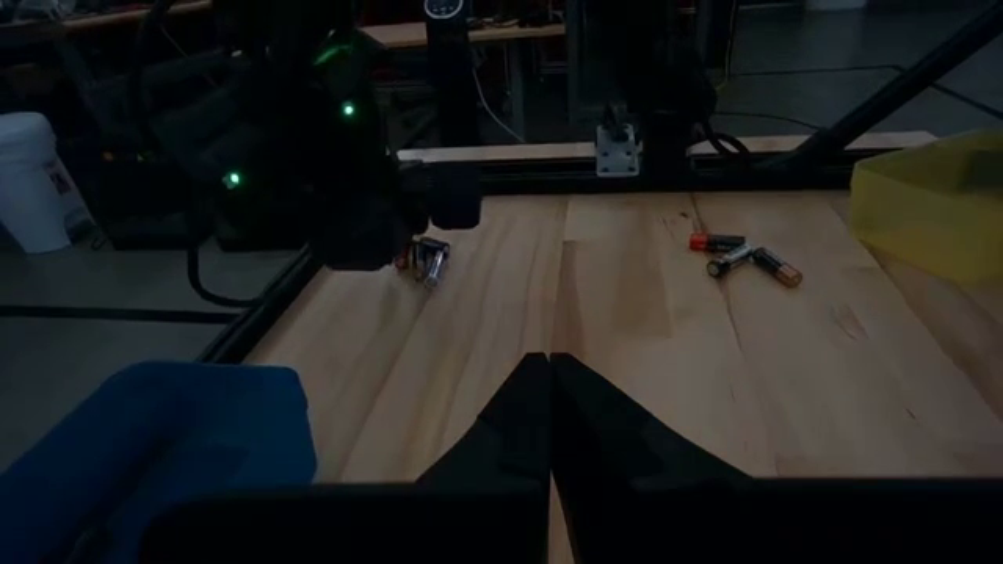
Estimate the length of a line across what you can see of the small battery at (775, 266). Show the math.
True size ≈ 4.7 cm
Edge pixels: (753, 251), (798, 283)
Size in the image = √((798 − 753)² + (283 − 251)²) = 55 px
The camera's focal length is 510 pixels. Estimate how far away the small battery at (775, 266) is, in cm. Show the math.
Distance = focal length × true size / size in the image = 510 × 4.7 / 55 = 43.6 cm
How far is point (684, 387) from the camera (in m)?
0.342
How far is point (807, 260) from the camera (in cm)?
45.3
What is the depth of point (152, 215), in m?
2.461
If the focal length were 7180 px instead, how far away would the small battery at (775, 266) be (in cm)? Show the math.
Distance = focal length × true size / size in the image = 7180 × 4.7 / 55 = 613.6 cm
